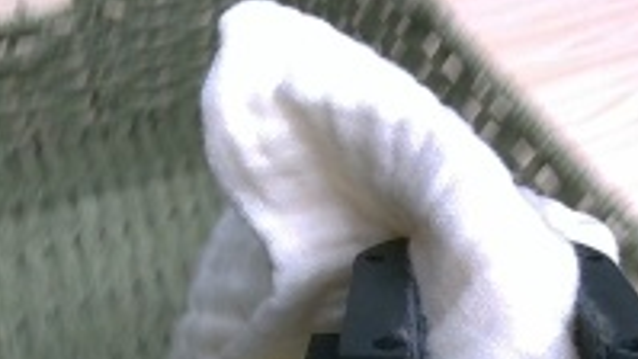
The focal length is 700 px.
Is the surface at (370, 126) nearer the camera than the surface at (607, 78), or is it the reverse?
the surface at (370, 126)
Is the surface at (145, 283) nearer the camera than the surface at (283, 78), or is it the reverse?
the surface at (283, 78)
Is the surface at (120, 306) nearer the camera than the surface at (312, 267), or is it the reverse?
the surface at (312, 267)
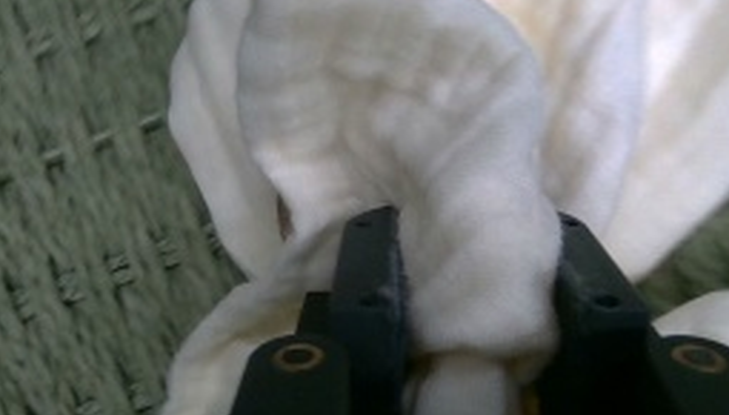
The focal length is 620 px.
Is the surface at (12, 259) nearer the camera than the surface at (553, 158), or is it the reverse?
the surface at (553, 158)
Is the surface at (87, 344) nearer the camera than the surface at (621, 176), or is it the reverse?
the surface at (621, 176)
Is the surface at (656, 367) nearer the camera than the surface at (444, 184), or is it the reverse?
the surface at (656, 367)
